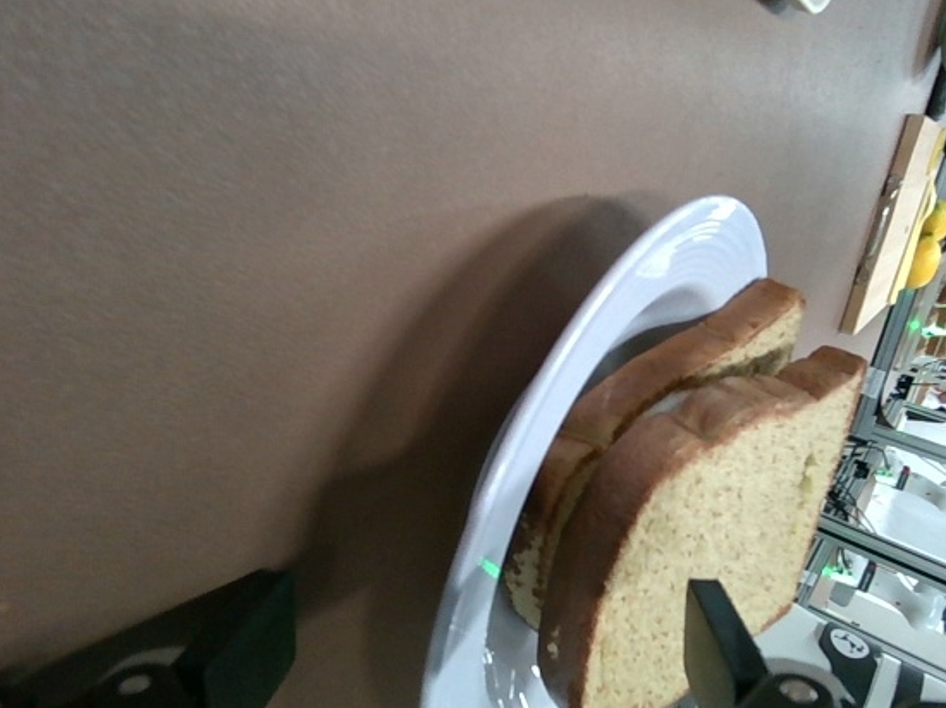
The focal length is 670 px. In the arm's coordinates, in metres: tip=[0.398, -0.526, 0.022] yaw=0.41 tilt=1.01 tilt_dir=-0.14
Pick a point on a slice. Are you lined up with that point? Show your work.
Slice: at (707, 492)
Spot straight below the gripper: (484, 611)
Error right in the image ≈ 0.068 m
Error up in the image ≈ 0.004 m
Image right, in the arm's axes = (cos(yaw), sin(yaw)) = (cos(0.41), sin(0.41)) = (0.917, 0.399)
Image up, in the arm's axes = (-sin(yaw), cos(yaw)) = (-0.399, 0.917)
Move = error right × image right + error up × image up = 0.068 × (0.917, 0.399) + 0.004 × (-0.399, 0.917) = (0.061, 0.031) m
New position = tip + move = (0.398, -0.526) + (0.061, 0.031) = (0.459, -0.495) m
Length of the move = √(0.061² + 0.031²) = 0.068 m
Lined up (within 0.02 m)? 0.068 ≥ 0.02, so no
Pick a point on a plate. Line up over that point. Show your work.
Plate: at (688, 265)
Spot straight below the gripper: (484, 611)
Error right in the image ≈ 0.099 m
Error up in the image ≈ 0.058 m
Image right, in the arm's axes = (cos(yaw), sin(yaw)) = (cos(0.41), sin(0.41)) = (0.917, 0.399)
Image up, in the arm's axes = (-sin(yaw), cos(yaw)) = (-0.399, 0.917)
Move = error right × image right + error up × image up = 0.099 × (0.917, 0.399) + 0.058 × (-0.399, 0.917) = (0.068, 0.093) m
New position = tip + move = (0.398, -0.526) + (0.068, 0.093) = (0.466, -0.433) m
Length of the move = √(0.068² + 0.093²) = 0.115 m
Lined up to begin with (within 0.02 m)? 0.115 ≥ 0.02, so no
